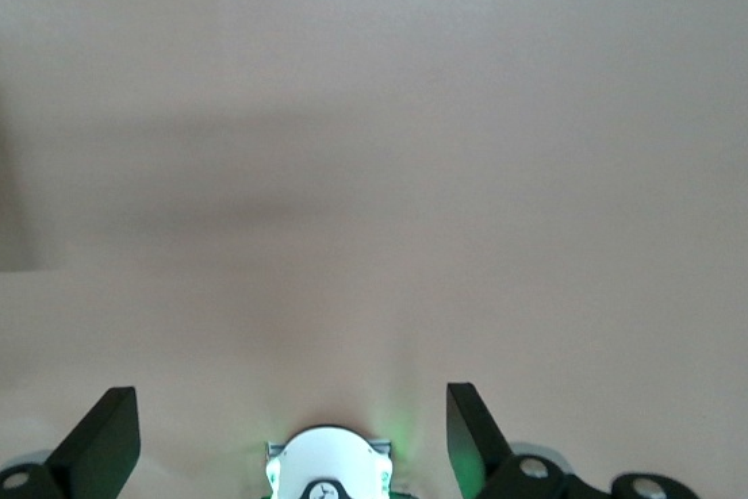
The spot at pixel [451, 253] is 0.0 centimetres above the tabletop.
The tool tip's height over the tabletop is 48.9 centimetres.
